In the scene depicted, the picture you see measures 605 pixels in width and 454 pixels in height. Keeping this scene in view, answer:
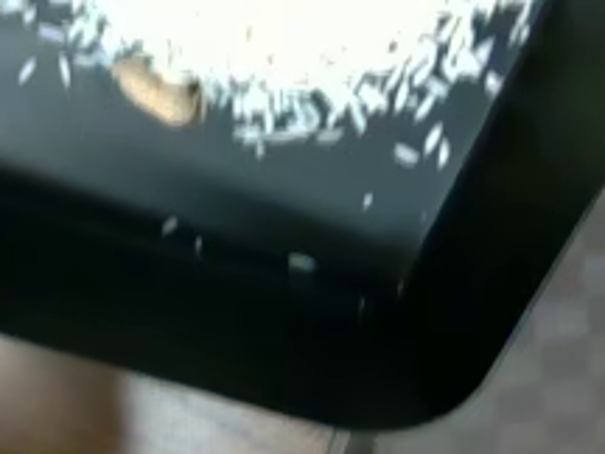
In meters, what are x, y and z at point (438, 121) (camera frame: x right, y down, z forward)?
(0.030, -0.024, 0.214)

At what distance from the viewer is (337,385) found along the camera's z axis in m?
0.214

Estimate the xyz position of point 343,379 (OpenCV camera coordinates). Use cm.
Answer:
(0.9, 3.5, 21.7)

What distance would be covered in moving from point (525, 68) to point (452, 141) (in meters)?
0.022

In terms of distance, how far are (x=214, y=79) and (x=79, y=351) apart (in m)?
0.067

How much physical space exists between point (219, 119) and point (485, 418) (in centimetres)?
11.3

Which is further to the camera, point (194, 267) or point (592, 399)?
point (592, 399)

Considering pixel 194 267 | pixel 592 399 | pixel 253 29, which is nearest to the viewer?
pixel 253 29

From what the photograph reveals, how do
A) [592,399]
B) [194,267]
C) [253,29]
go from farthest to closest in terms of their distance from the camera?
1. [592,399]
2. [194,267]
3. [253,29]

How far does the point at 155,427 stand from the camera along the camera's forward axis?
0.257 meters

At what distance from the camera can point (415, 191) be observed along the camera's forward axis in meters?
0.223

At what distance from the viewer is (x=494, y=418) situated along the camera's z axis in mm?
258

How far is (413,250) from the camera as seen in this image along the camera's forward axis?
231 mm

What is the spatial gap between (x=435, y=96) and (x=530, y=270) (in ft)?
0.145

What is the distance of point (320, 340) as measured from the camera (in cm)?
22.7

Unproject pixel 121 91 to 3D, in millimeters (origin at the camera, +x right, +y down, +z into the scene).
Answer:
(-41, -31, 204)

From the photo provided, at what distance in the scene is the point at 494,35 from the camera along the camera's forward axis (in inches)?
8.08

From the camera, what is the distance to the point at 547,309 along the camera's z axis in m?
0.241

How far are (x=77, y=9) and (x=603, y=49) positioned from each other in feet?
0.355

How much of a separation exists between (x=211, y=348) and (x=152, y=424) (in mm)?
60

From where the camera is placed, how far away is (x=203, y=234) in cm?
22.5

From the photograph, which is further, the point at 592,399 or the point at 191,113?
the point at 592,399

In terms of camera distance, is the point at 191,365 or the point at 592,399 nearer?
the point at 191,365
